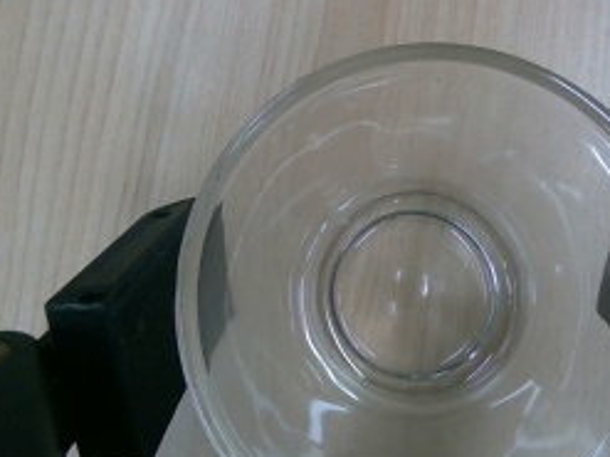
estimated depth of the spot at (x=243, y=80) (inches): 6.8
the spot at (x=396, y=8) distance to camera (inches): 6.6
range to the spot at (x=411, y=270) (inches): 5.9
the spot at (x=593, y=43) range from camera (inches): 6.1
